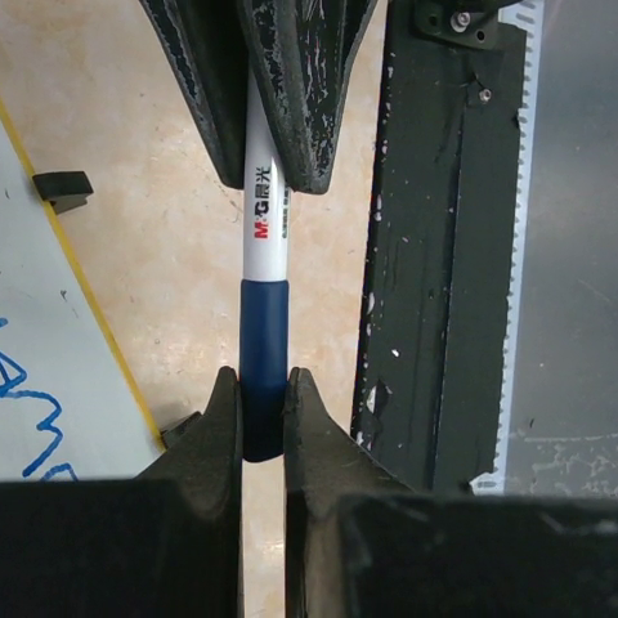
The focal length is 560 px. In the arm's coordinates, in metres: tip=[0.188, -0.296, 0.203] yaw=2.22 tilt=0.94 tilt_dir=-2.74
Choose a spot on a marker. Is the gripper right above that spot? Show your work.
Marker: pixel (265, 289)
Going straight down, the gripper lands at: (167, 351)
Error right in the picture ≈ -0.010 m, ignoring height (the point only appears right of the landing spot because of the viewpoint)
Error up in the picture ≈ 0.024 m
Picture right, in the arm's axes = (cos(yaw), sin(yaw)) = (cos(2.22), sin(2.22)) = (-0.605, 0.797)
Picture up, in the arm's axes = (-sin(yaw), cos(yaw)) = (-0.797, -0.605)
Move = error right · picture right + error up · picture up = -0.010 · (-0.605, 0.797) + 0.024 · (-0.797, -0.605) = (-0.013, -0.022) m
New position = tip + move = (0.188, -0.296) + (-0.013, -0.022) = (0.175, -0.318) m
Distance to move = √((-0.013)² + (-0.022)²) = 0.026 m
Lined up (within 0.02 m)? 0.026 ≥ 0.02, so no
